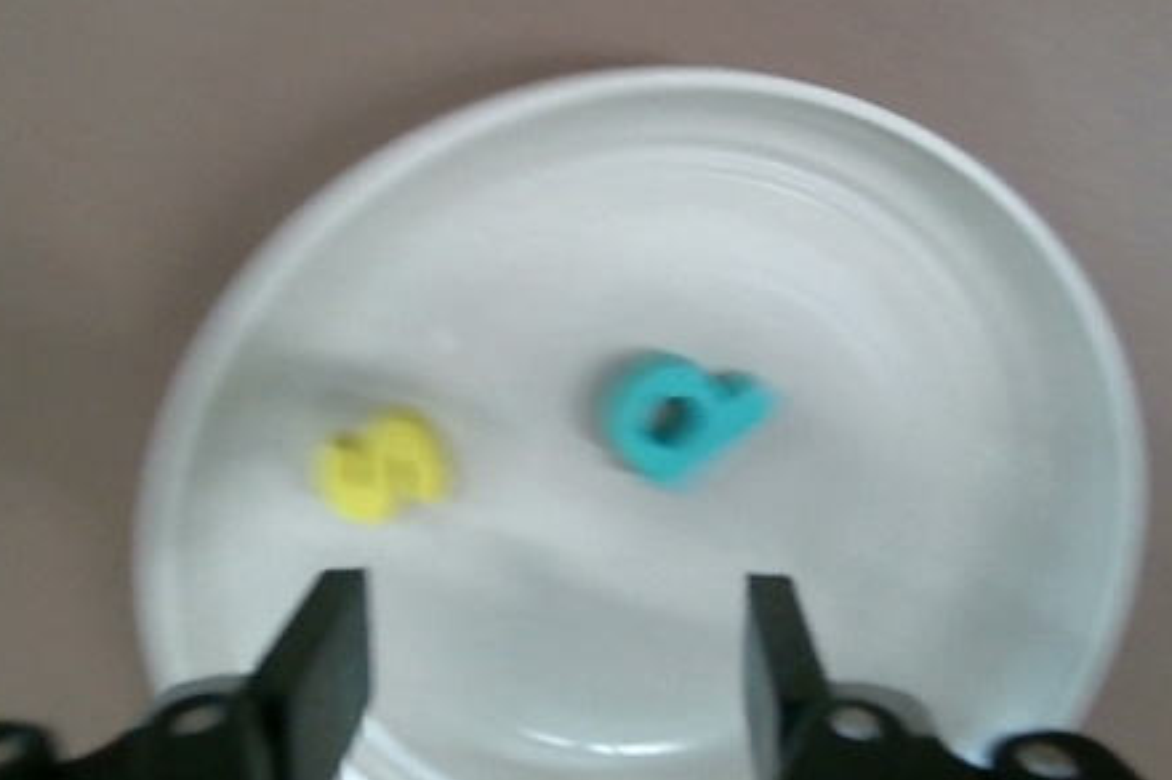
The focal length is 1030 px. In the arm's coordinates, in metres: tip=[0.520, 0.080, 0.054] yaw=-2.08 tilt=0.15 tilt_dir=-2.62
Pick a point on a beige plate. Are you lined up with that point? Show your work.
Beige plate: at (1021, 304)
Going straight down, the gripper lands at: (542, 484)
Gap right in the picture ≈ 0.098 m
Gap up in the picture ≈ 0.038 m
Picture right, in the arm's axes = (cos(yaw), sin(yaw)) = (cos(-2.08), sin(-2.08)) = (-0.487, -0.873)
Picture up, in the arm's axes = (-sin(yaw), cos(yaw)) = (0.873, -0.487)
Move = gap right * picture right + gap up * picture up = 0.098 * (-0.487, -0.873) + 0.038 * (0.873, -0.487) = (-0.015, -0.104) m
Goal = tip + move = (0.520, 0.080) + (-0.015, -0.104) = (0.505, -0.024) m
Length of the move = sqrt((-0.015)^2 + (-0.104)^2) = 0.105 m
Lined up (within 0.02 m)? 0.105 >= 0.02, so no
